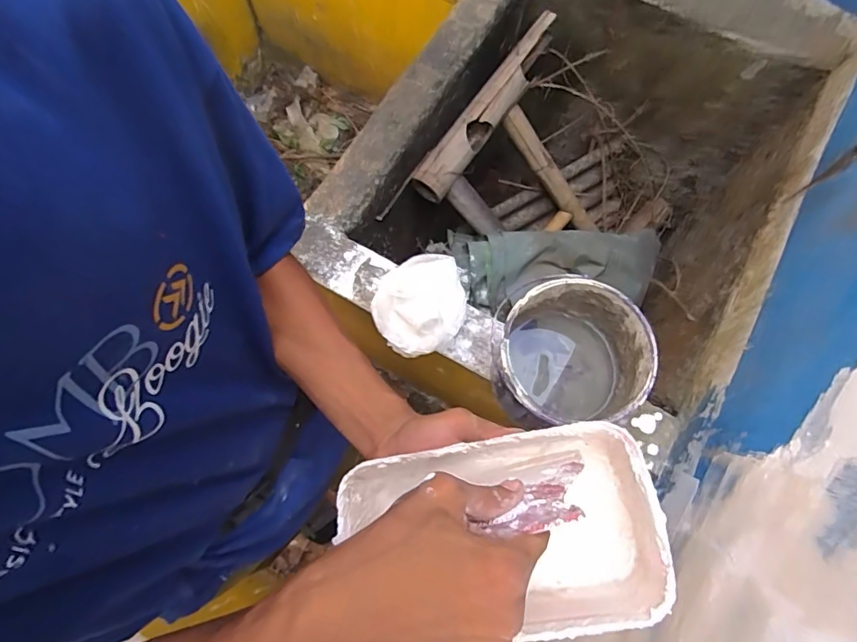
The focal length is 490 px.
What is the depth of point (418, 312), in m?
0.744
